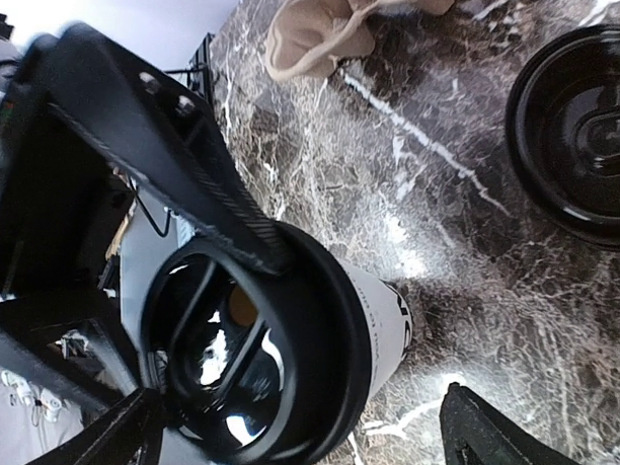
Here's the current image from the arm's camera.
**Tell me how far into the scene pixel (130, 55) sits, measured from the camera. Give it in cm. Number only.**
8.4

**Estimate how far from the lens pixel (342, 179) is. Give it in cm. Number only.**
24.8

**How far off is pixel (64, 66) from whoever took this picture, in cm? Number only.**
6.5

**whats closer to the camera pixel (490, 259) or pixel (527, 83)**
pixel (527, 83)

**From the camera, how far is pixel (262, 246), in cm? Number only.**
8.3

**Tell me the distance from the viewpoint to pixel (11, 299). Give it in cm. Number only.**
9.2

